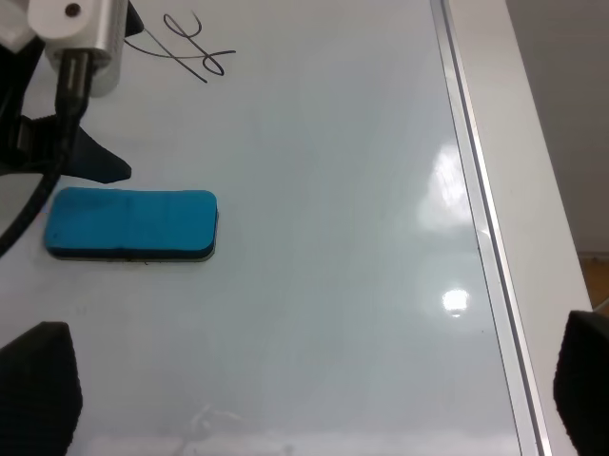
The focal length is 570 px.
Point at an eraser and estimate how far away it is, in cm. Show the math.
Pixel: (130, 222)
Edges: (47, 222), (216, 226)
Apparent size = √((216 - 47)² + (226 - 222)²) = 169 px
Physical size ≈ 10.8 cm
Distance from the camera = focal length · physical size / apparent size = 570 · 10.8 / 169 = 36.4 cm
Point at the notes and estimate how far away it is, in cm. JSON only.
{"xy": [190, 47], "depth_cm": 51.3}
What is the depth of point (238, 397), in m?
0.338
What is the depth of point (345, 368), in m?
0.352
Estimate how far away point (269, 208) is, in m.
0.419
